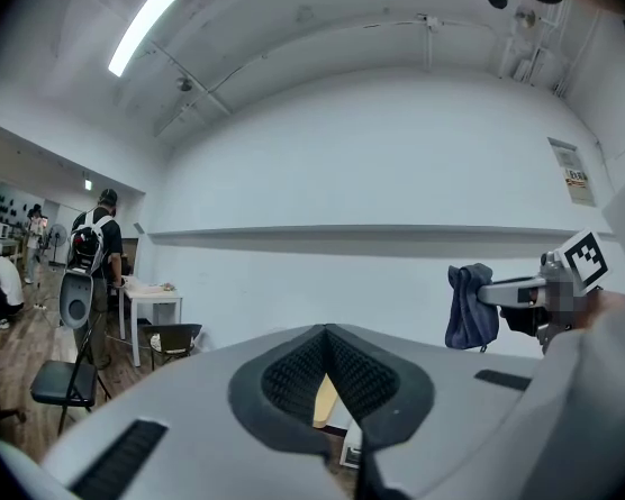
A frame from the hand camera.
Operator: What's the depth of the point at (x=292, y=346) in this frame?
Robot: Somewhere near 8.1 cm.
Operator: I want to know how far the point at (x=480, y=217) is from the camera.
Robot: About 62.6 cm.
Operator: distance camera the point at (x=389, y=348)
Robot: The point at (x=389, y=348) sits about 7.3 cm away.
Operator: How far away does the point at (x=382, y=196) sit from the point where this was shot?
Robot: About 85.3 cm.
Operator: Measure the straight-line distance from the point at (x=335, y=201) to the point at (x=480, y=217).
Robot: My estimate is 80.1 cm.
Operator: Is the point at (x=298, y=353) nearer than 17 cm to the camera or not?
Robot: Yes
